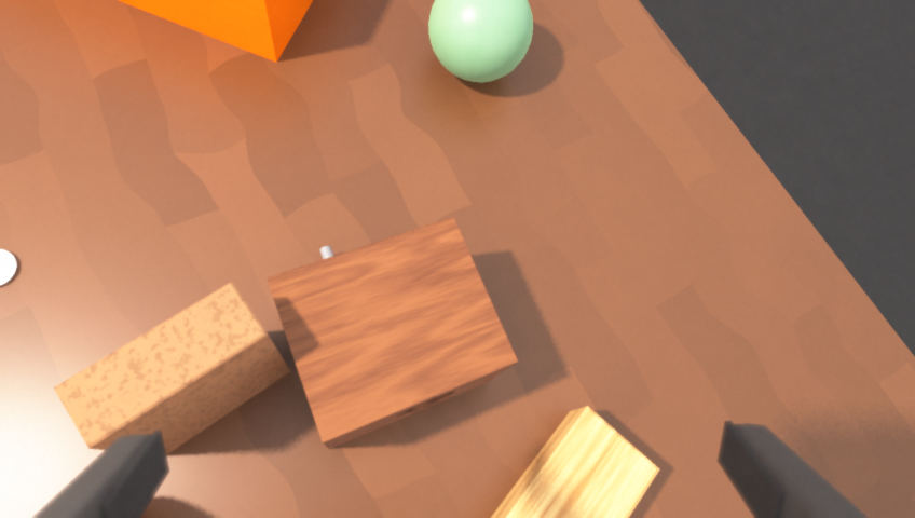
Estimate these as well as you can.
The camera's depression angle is 68 deg.
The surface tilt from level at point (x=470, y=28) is 48 deg.
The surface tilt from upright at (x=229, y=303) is 90 deg.
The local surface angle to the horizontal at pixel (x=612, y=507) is 0 deg.
